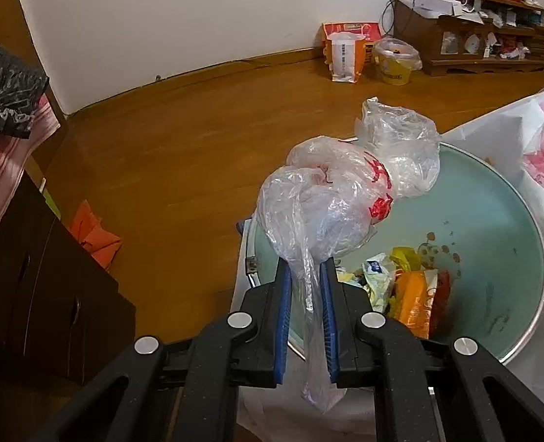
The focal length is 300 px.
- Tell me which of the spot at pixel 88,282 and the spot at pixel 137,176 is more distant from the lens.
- the spot at pixel 137,176
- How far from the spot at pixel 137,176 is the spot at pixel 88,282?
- 0.75 metres
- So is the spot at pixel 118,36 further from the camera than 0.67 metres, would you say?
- yes
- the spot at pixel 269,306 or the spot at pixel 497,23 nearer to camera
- the spot at pixel 269,306
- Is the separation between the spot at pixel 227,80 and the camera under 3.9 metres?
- yes
